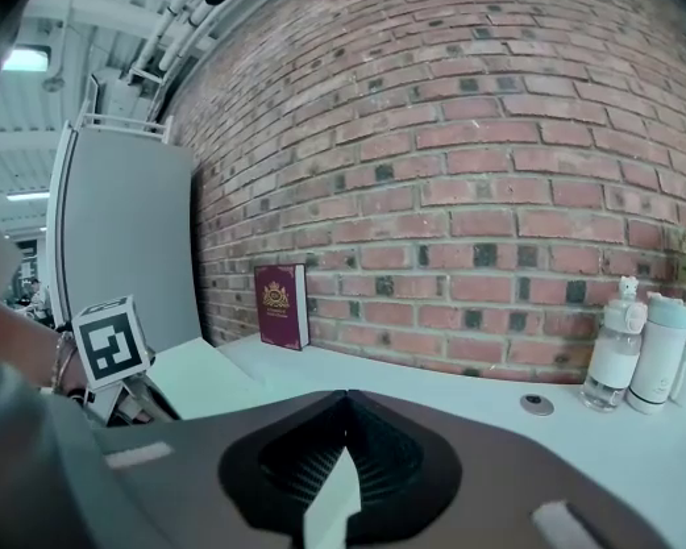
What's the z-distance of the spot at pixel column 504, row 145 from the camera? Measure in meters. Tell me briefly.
The distance between the lens and the spot at pixel column 504, row 145 is 0.261 m.
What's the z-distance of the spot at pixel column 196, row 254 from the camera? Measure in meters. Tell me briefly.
The distance between the lens and the spot at pixel column 196, row 254 is 0.825 m.
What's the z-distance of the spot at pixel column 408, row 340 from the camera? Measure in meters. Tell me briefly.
The distance between the lens and the spot at pixel column 408, row 340 is 0.379 m.
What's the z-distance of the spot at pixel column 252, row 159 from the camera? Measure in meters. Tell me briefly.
The distance between the lens and the spot at pixel column 252, row 159 is 0.575 m.
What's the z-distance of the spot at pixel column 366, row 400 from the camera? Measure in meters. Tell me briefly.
The distance between the lens and the spot at pixel column 366, row 400 is 0.088 m.
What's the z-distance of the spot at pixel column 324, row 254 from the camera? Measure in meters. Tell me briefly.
The distance between the lens and the spot at pixel column 324, row 254 is 0.466 m.
